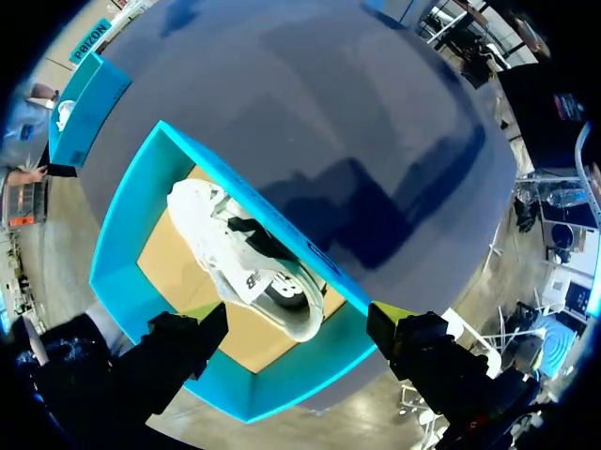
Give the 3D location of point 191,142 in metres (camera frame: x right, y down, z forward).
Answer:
(-0.131, -0.105, 0.199)

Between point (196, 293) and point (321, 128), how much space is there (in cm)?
37.1

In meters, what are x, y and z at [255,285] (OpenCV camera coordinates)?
(-0.048, 0.062, 0.211)

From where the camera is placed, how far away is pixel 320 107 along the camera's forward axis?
300mm

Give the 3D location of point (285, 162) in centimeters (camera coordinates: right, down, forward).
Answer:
(-2.3, -10.8, 30.9)

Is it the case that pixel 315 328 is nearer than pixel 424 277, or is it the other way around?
pixel 315 328

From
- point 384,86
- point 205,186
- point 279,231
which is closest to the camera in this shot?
point 279,231

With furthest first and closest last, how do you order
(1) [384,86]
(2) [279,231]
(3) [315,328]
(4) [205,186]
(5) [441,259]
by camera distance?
(5) [441,259] > (1) [384,86] > (4) [205,186] > (3) [315,328] > (2) [279,231]

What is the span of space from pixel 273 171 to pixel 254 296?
0.198m

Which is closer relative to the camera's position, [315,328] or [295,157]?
[315,328]

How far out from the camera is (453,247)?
1.073 ft

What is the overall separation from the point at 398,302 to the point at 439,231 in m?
0.162

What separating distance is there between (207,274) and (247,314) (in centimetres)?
10.2

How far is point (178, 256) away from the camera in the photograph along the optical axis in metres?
0.317

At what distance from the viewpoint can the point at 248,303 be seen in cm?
20.9

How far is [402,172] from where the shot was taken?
12.29 inches

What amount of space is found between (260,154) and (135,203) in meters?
0.217

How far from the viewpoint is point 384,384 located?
49.15 inches

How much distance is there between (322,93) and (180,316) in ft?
1.236

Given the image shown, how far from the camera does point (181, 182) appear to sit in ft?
0.822

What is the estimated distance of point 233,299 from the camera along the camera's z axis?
213mm

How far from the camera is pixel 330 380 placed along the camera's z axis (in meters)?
0.201

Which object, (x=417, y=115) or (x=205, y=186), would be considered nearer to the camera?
(x=205, y=186)
